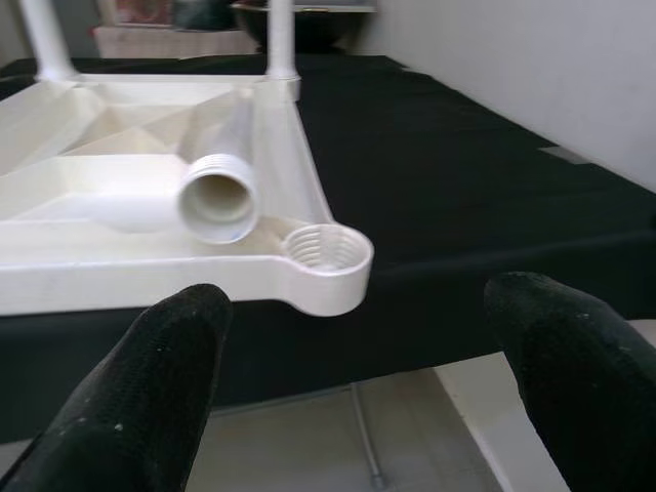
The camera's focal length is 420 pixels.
Q: distance from camera to the spot at x=386, y=71 in inches?
A: 35.1 inches
Q: Check whether the distance from the camera to the empty threaded socket at pixel x=325, y=249 exceeds 20 inches. (yes/no)
A: no
Q: Estimate depth: the spot at x=179, y=459. Measure in inches.
A: 2.6 inches
Q: How distant is the empty threaded socket at pixel x=325, y=249 from the spot at x=505, y=278 in inches?
A: 7.0 inches
Q: Along the viewing direction, how far away is the spot at x=582, y=409 in inches?
A: 2.7 inches
Q: what is the distance from camera to the spot at x=295, y=205 minus the distance to the spot at x=505, y=278
Measure in inches.
A: 8.6 inches
